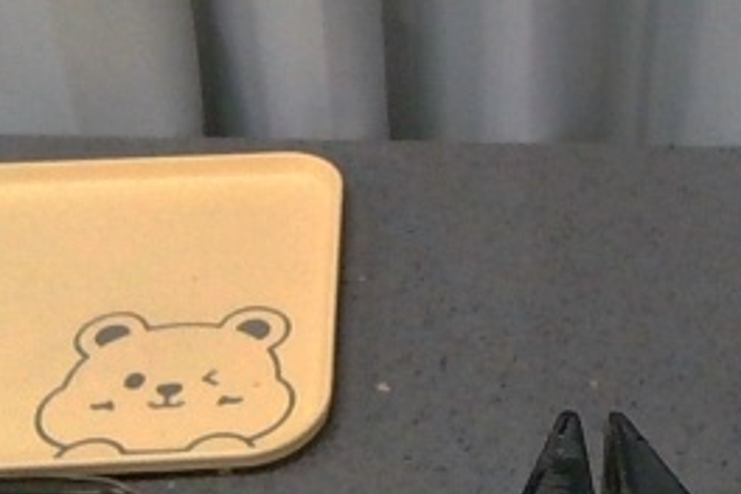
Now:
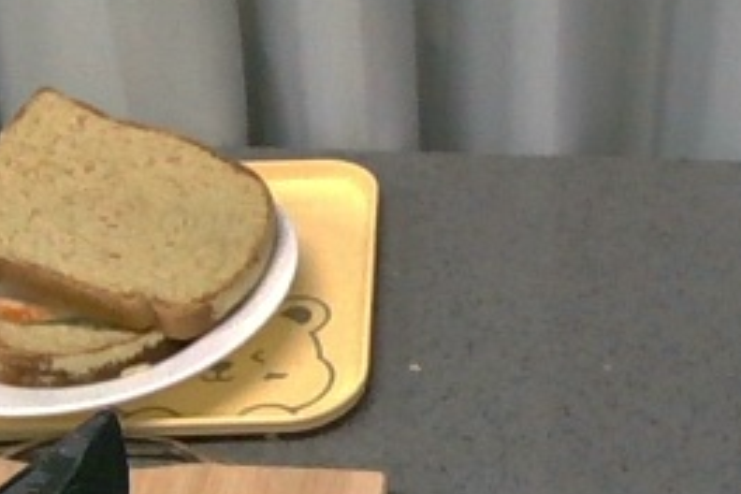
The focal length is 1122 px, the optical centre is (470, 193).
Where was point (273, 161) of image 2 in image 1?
[228, 155]
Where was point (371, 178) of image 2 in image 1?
[335, 171]
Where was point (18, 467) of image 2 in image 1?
out of view
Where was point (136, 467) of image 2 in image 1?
out of view
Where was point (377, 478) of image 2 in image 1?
out of view
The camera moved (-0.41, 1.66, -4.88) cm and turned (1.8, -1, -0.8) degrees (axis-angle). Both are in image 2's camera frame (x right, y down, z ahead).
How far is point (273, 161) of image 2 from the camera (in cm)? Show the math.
Match in image 1: (228, 155)
Lens distortion: small
Corrected for the turn = (228, 155) rotated by (-1.8, 1, 0.8) degrees = (249, 187)
Disparity in y = 187 - 161 = 26 px
Pixels from centre = 187 - 193 = -6 px
Depth = (focal length × move down - pixels from centre × move ahead) / disparity = (1122 × 1.66 - (-6) × (-4.88)) / 26 = (1862.52 - 29.28) / 26 = 1833.24 / 26 = 70.5 cm
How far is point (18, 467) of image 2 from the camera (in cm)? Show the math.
Match in image 1: out of view, so can't triangulate
Depth ≈ 46.1 cm
